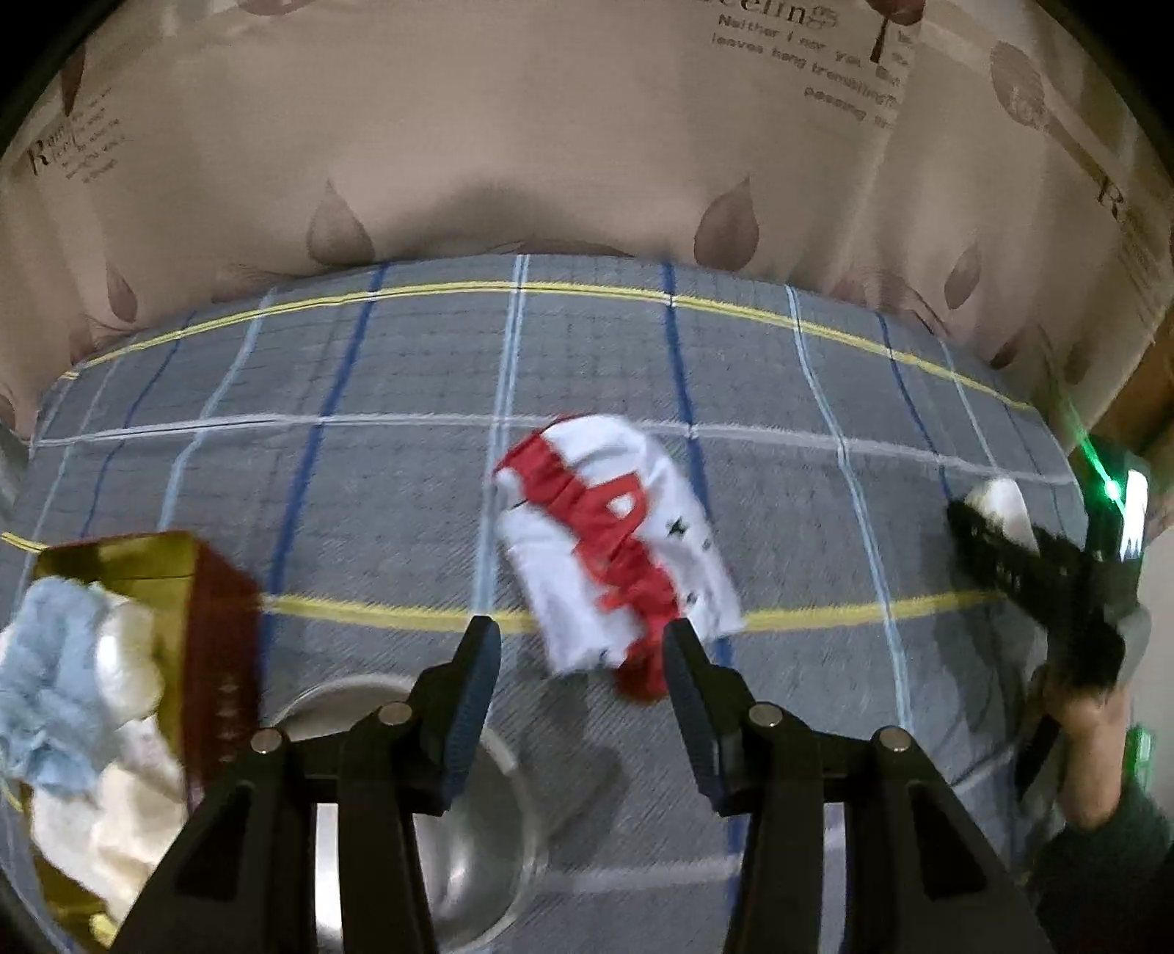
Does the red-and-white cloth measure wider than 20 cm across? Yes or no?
no
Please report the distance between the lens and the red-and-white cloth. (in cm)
17.9 cm
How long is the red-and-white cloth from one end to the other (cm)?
11.4 cm
